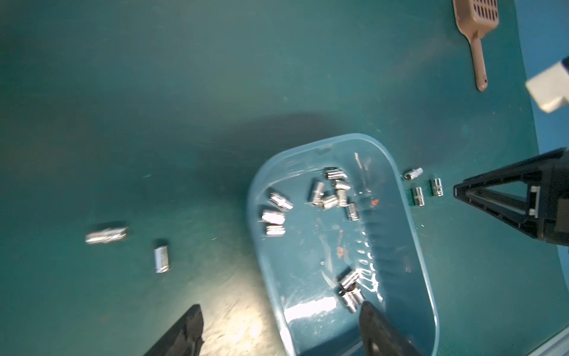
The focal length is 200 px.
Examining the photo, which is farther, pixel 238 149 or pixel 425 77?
pixel 425 77

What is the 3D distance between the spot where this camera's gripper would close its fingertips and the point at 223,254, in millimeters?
127

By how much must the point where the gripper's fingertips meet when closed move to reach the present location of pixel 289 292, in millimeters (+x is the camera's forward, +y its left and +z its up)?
(127, -8, -62)

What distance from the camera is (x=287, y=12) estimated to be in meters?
0.249

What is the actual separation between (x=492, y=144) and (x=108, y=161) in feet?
1.907

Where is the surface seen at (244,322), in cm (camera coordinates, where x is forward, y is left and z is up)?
(20.7, 4.0, -13.4)

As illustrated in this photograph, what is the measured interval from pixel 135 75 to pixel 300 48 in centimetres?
18.5

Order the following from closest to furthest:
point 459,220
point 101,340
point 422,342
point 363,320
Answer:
point 363,320
point 101,340
point 422,342
point 459,220

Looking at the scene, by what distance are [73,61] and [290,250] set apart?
266mm

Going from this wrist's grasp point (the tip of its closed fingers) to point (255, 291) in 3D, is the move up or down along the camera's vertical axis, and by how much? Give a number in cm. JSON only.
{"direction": "down", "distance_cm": 5.6}

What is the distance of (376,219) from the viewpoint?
23.7 centimetres

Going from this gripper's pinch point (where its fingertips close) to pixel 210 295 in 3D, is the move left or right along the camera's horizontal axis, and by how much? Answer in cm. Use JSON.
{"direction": "left", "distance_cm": 7.2}

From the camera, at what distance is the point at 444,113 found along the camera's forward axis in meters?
0.331

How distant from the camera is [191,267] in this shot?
7.68 inches

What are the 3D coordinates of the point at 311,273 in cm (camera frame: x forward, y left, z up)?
(23.3, -3.5, -9.7)

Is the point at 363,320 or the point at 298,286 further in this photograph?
the point at 298,286

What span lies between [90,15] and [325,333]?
0.388 meters

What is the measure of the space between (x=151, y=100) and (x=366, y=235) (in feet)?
0.913

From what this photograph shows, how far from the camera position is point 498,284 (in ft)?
1.142

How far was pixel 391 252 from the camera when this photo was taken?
230mm

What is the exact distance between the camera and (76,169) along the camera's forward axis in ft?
0.566

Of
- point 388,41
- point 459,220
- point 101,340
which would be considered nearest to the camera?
point 101,340

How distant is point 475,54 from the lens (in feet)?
1.197

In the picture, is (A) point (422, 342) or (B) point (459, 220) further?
(B) point (459, 220)

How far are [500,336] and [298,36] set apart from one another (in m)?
0.560

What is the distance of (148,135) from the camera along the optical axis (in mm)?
192

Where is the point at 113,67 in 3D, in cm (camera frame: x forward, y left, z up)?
(18.7, 15.9, 10.4)
